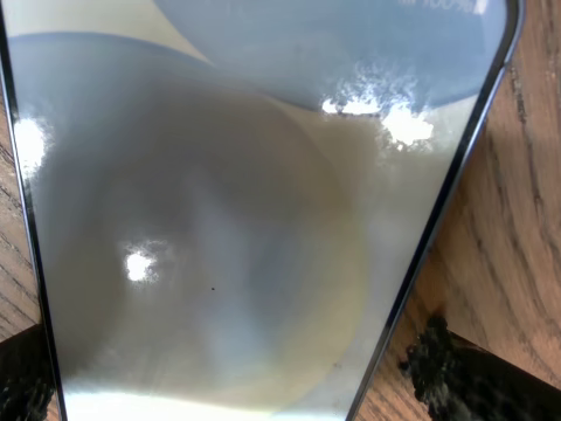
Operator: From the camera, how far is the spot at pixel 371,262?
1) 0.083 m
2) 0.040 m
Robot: 1
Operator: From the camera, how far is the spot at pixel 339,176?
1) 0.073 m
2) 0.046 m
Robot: 1
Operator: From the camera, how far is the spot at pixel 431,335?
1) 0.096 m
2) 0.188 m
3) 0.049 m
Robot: 1
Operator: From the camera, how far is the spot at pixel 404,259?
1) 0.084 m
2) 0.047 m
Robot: 1
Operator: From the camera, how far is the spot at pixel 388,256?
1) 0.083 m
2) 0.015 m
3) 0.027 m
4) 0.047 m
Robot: 1
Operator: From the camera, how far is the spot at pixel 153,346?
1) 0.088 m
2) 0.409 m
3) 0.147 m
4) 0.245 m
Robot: 1
